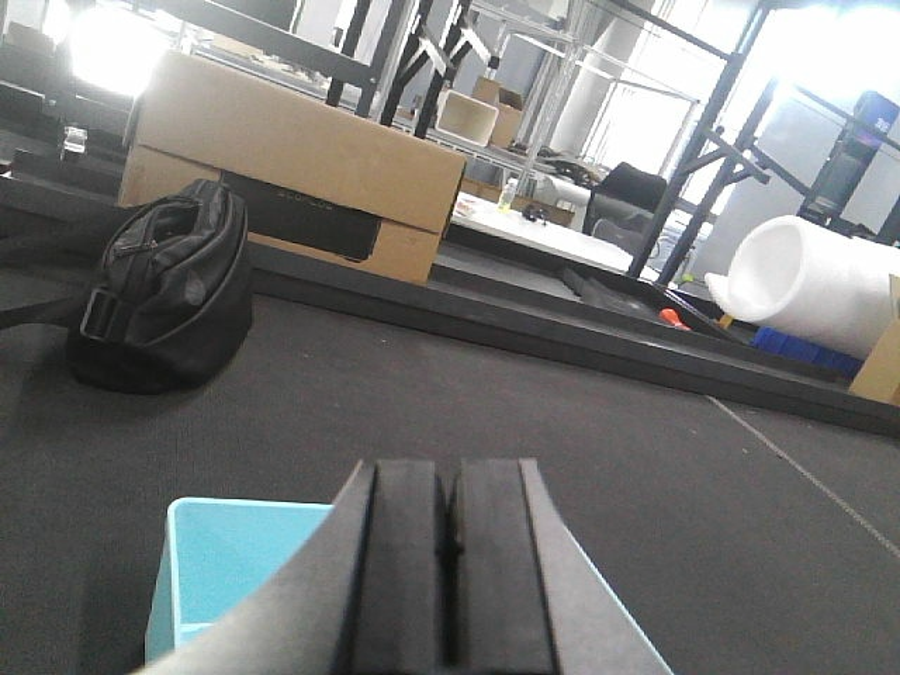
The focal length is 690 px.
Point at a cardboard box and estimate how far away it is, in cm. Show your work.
Pixel: (324, 168)
Edges: (136, 124), (451, 212)
Span in pixels = sqrt((451 - 136)**2 + (212 - 124)**2) = 327 px
Real span ~ 50.7 cm
Distance = focal length * real span / span in pixels = 690 * 50.7 / 327 = 107.0 cm
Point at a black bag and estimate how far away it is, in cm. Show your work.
Pixel: (161, 319)
Edges: (72, 370), (245, 240)
Span in pixels = sqrt((245 - 72)**2 + (370 - 240)**2) = 216 px
Real span ~ 21.9 cm
Distance = focal length * real span / span in pixels = 690 * 21.9 / 216 = 70.0 cm
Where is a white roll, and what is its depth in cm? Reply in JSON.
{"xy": [785, 266], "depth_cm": 170.7}
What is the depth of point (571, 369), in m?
1.31
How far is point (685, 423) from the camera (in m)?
1.25
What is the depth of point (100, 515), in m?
0.55
